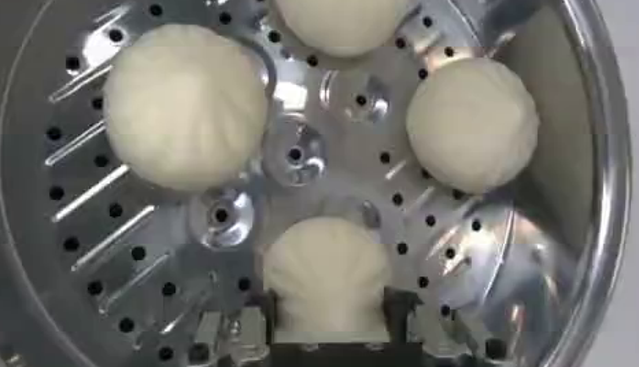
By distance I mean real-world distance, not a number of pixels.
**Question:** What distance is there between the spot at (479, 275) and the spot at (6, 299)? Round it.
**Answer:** 24 centimeters.

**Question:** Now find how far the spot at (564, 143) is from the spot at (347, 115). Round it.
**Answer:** 11 centimeters.

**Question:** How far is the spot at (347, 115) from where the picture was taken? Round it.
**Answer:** 25 centimeters.

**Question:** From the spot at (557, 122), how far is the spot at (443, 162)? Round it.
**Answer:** 6 centimeters.

